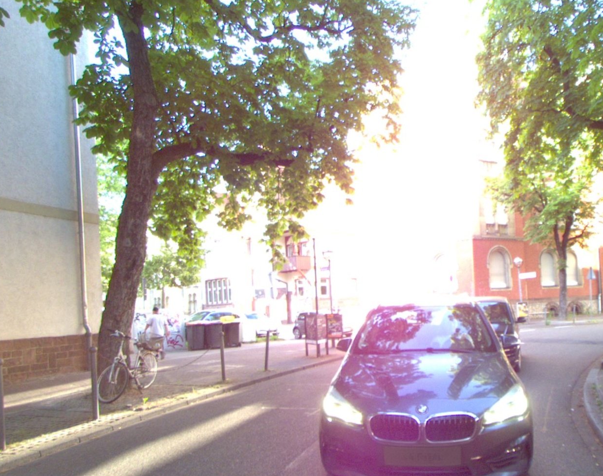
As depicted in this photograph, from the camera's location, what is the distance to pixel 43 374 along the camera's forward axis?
438 inches

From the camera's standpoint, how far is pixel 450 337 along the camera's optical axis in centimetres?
479

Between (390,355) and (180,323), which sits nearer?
(390,355)

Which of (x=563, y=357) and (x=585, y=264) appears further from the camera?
(x=585, y=264)

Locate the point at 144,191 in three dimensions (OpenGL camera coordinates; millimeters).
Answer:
(-2670, 767, -8972)

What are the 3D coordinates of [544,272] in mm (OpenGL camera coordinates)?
(16374, -2085, -27290)

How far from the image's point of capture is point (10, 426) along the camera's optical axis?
7.26 metres

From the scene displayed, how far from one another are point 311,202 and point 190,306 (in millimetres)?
43508

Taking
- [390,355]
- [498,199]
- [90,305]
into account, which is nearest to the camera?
[390,355]

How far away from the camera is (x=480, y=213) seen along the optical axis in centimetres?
2578

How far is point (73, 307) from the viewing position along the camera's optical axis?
1202 centimetres

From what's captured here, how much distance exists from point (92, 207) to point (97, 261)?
1.38 m

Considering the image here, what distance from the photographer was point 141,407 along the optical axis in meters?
8.00

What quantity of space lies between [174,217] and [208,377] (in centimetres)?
441

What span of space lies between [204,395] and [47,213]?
20.2 ft

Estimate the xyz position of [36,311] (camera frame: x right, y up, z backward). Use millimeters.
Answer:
(-5767, -1760, -11301)

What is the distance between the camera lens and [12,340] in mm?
10813

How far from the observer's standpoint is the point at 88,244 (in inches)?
497

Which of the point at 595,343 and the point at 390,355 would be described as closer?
the point at 390,355

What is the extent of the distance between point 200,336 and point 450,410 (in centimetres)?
1560

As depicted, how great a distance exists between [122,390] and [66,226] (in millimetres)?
5937

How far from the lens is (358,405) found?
11.3 feet

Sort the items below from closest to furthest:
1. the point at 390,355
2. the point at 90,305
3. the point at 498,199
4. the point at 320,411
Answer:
the point at 320,411, the point at 390,355, the point at 90,305, the point at 498,199
